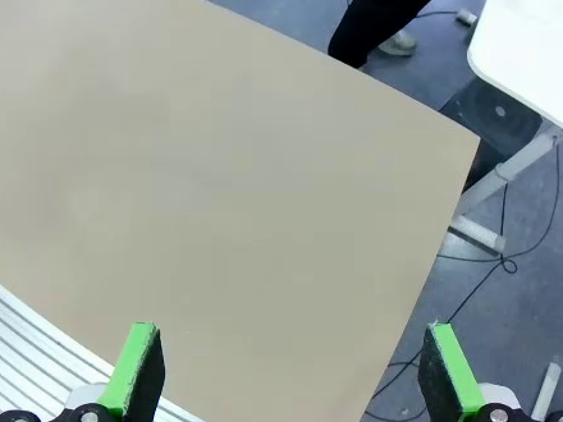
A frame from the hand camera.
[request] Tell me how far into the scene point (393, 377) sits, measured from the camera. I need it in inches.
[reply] 59
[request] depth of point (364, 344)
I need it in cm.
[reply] 63
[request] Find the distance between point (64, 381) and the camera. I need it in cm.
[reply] 70
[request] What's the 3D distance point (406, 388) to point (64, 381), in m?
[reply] 1.16
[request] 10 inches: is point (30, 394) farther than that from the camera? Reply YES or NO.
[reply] YES
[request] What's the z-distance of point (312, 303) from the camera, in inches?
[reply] 25
